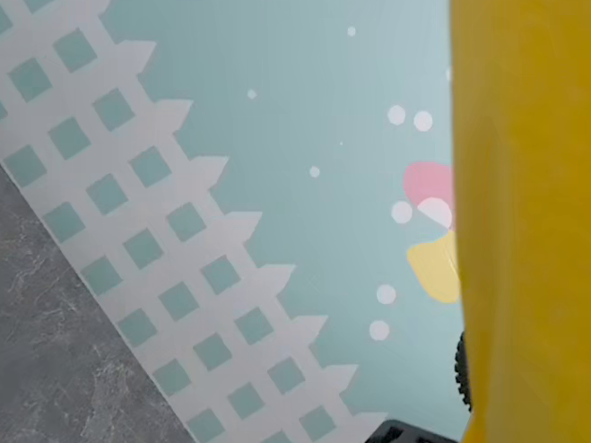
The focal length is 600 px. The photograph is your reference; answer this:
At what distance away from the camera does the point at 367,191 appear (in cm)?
62.0

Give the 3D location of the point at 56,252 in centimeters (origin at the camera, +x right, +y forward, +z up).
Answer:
(-19.9, 62.4, -2.5)

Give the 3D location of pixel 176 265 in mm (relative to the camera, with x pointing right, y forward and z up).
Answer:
(-109, 669, -41)

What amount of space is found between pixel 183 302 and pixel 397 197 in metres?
0.240

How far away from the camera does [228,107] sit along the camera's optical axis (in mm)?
634

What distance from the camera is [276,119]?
2.055ft

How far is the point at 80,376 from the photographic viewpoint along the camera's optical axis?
56.1cm

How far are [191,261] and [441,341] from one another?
0.268 meters

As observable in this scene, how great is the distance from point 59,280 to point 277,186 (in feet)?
0.655

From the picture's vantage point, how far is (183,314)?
0.676 m

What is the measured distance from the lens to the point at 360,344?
0.647 metres

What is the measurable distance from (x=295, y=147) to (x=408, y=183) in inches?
4.63

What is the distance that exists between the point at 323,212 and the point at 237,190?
0.087m

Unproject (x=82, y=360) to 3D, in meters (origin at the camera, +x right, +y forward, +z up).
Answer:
(-0.163, 0.573, -0.107)

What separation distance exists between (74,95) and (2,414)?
11.61 inches

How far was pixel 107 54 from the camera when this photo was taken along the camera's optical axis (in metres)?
0.648

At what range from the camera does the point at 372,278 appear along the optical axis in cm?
63.3

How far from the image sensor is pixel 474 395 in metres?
0.079
